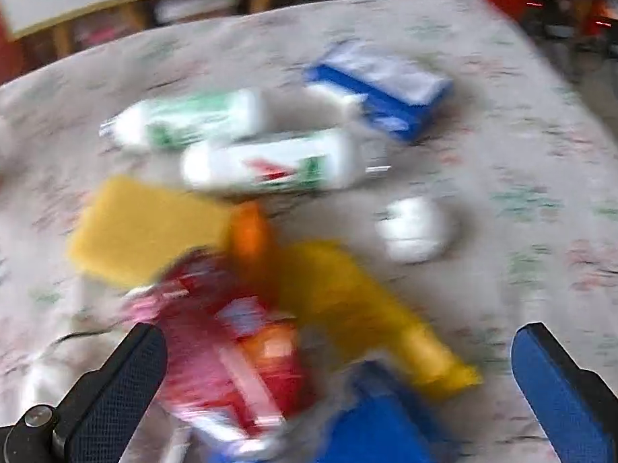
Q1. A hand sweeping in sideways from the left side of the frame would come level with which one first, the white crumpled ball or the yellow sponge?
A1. the yellow sponge

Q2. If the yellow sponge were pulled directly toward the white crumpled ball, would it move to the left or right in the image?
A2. right

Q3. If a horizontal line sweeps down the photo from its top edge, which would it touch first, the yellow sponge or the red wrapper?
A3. the yellow sponge

